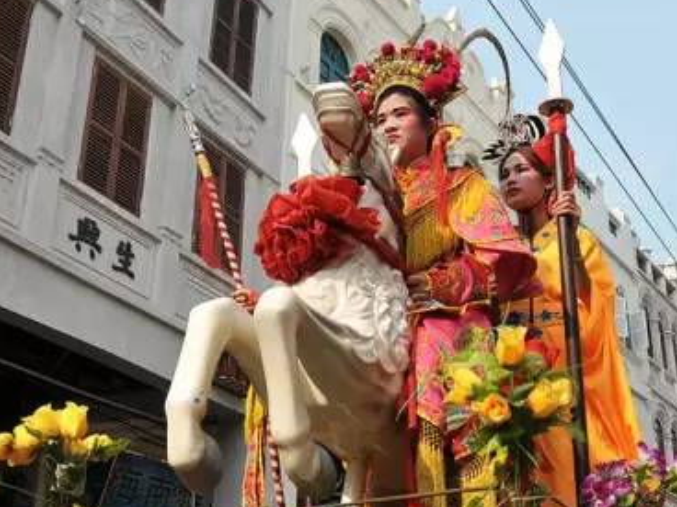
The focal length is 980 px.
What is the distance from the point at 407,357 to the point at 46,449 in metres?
1.28

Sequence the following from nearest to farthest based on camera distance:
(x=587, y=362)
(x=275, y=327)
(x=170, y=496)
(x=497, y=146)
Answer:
(x=275, y=327), (x=587, y=362), (x=497, y=146), (x=170, y=496)

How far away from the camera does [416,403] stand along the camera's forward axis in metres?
3.51

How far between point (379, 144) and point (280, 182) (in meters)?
8.95

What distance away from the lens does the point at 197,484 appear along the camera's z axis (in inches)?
118

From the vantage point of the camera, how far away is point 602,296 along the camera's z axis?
456 cm

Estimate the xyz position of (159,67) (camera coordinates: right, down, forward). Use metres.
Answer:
(-2.02, -2.12, 11.46)

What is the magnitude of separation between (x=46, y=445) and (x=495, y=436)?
159 cm

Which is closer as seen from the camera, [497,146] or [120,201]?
[497,146]

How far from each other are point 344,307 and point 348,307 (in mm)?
14

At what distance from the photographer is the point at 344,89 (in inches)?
145

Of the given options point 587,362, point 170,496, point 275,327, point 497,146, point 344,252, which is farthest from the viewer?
point 170,496

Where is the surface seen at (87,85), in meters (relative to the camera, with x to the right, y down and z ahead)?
(-2.55, -1.71, 10.34)

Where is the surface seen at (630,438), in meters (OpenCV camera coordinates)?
(1.28, 0.81, 4.21)

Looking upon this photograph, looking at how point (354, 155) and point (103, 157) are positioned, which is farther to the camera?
point (103, 157)

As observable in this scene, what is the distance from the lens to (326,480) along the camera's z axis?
3406 millimetres

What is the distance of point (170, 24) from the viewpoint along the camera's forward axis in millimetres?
11835

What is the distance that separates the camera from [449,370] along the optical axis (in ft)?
9.06

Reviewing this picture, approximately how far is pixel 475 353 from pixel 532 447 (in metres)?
0.31

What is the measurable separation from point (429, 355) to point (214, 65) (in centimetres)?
937

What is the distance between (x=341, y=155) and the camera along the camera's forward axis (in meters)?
3.88

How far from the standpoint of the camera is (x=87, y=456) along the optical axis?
3.37 m
